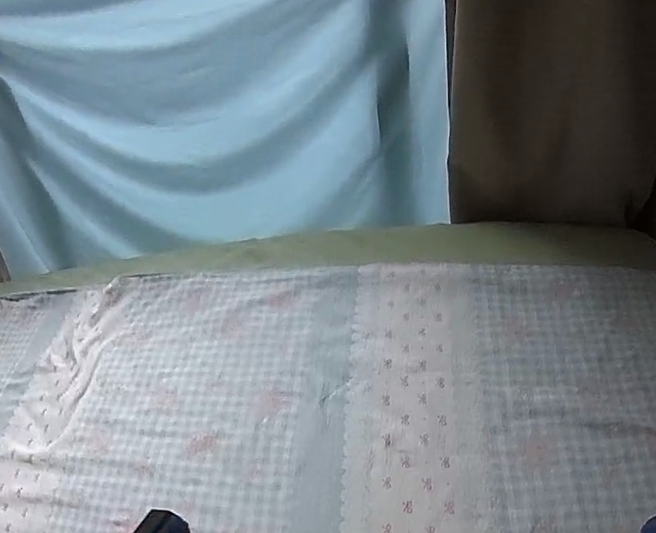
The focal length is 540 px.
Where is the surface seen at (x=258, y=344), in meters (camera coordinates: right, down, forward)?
(-0.105, 0.115, 0.794)

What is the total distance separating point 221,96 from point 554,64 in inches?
25.95

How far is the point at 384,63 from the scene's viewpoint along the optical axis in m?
1.01

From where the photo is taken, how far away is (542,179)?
87.5 cm

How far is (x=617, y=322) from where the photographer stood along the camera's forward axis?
2.279ft

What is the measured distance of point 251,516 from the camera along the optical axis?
57.5 centimetres

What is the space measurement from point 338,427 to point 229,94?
74.0cm

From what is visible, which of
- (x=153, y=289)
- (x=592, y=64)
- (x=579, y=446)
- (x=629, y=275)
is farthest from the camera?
(x=153, y=289)

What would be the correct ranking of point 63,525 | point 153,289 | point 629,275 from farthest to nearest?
1. point 153,289
2. point 629,275
3. point 63,525

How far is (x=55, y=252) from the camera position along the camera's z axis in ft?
4.49

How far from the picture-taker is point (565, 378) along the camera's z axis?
0.64m

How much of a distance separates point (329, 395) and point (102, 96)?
861 millimetres

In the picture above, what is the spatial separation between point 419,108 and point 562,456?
0.76 metres

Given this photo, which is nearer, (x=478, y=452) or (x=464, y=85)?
(x=478, y=452)

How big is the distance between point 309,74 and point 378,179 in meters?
0.28

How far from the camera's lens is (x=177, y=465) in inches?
25.59

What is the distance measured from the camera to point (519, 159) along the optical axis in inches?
34.02

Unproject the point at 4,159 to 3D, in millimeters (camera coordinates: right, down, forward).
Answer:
(-847, -314, 1192)

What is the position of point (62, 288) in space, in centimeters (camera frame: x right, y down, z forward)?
(-56.6, 2.3, 103.3)

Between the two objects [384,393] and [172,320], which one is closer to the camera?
[384,393]

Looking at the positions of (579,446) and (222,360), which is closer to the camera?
(579,446)

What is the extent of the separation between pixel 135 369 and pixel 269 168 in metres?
0.55

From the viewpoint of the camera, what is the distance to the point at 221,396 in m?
0.73
